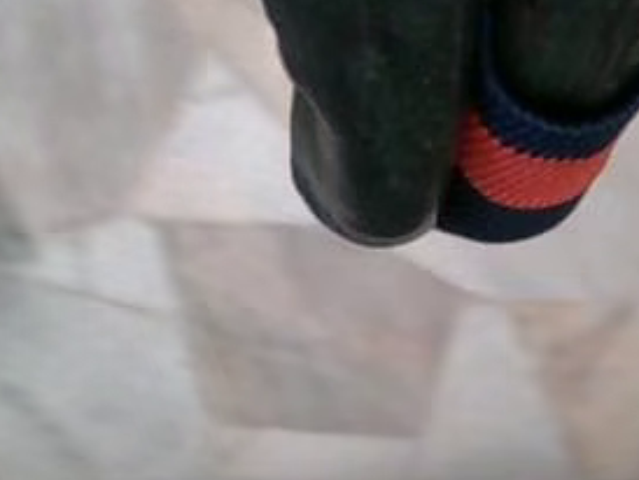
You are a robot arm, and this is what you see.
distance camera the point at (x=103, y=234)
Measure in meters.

0.887 m

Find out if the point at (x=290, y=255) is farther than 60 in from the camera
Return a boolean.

False

